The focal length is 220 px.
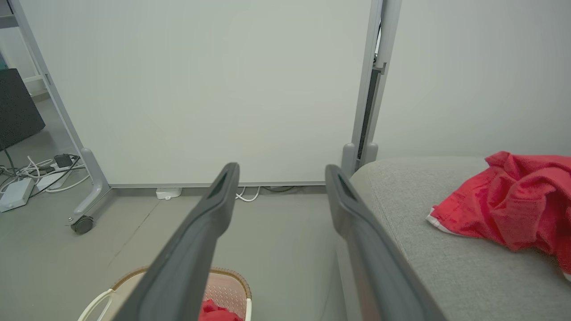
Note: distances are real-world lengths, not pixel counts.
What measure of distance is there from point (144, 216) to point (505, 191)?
3.245 feet

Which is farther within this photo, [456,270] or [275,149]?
[275,149]

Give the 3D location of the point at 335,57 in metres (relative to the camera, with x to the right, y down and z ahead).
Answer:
(0.147, -0.289, 0.617)

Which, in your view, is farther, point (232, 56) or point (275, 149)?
point (275, 149)

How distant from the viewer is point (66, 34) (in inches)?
22.88

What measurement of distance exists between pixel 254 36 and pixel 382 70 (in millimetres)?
380

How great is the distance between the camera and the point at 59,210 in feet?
2.755

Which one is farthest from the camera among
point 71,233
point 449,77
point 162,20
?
point 71,233

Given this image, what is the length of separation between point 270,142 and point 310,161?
16.4 cm

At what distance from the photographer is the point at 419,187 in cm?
36.2

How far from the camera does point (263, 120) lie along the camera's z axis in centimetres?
71.6

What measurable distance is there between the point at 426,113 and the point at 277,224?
0.621 metres

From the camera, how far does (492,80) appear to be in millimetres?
634

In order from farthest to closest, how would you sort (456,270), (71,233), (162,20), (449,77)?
(71,233)
(449,77)
(162,20)
(456,270)

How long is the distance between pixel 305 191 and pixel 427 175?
1.867 feet

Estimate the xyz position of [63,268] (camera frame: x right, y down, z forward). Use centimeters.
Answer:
(-67.2, 33.4, 62.2)

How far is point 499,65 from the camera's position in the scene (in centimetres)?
60.9

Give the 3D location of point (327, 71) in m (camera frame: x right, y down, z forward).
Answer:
(0.126, -0.258, 0.636)

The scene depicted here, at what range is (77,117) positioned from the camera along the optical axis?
711 millimetres

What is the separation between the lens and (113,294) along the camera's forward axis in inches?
16.51

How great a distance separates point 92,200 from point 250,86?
28.38 inches

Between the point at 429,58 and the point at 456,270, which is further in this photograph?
the point at 429,58

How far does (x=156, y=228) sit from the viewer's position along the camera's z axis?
2.483 ft
